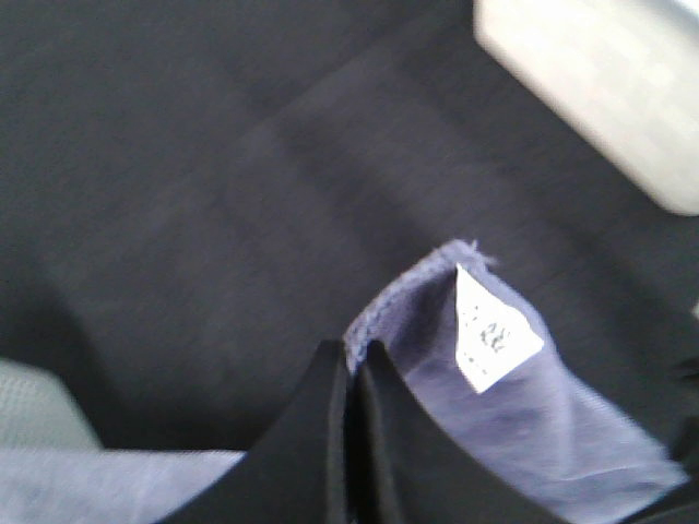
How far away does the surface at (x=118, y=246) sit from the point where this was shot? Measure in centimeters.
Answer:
49.7
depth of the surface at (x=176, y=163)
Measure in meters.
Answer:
0.504
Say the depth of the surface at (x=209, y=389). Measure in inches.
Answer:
17.2
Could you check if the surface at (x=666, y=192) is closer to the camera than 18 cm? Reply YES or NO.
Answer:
NO.
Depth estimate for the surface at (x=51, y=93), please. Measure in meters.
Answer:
0.564
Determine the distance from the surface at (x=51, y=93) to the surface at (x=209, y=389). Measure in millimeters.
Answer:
358
